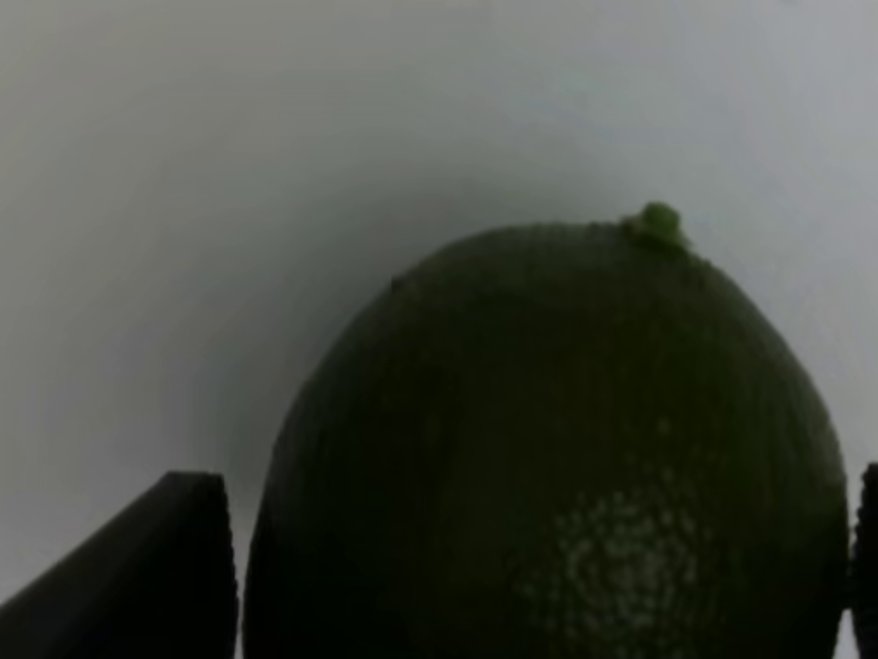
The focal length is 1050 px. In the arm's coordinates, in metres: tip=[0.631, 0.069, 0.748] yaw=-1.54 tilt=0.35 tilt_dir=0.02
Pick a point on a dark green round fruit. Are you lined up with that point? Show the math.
Dark green round fruit: pixel (546, 449)
Where the gripper would land: (540, 505)
Error right in the image ~ -0.001 m
Error up in the image ~ 0.014 m
Image right, in the arm's axes = (cos(yaw), sin(yaw)) = (cos(-1.54), sin(-1.54)) = (0.031, -1.000)
Image up, in the arm's axes = (-sin(yaw), cos(yaw)) = (1.000, 0.031)
Move = error right * image right + error up * image up = -0.001 * (0.031, -1.000) + 0.014 * (1.000, 0.031) = (0.014, 0.001) m
Target = tip + move = (0.631, 0.069) + (0.014, 0.001) = (0.645, 0.070) m
Length of the move = sqrt(0.014**2 + 0.001**2) = 0.014 m
Lined up (within 0.02 m)? 0.014 < 0.02, so yes
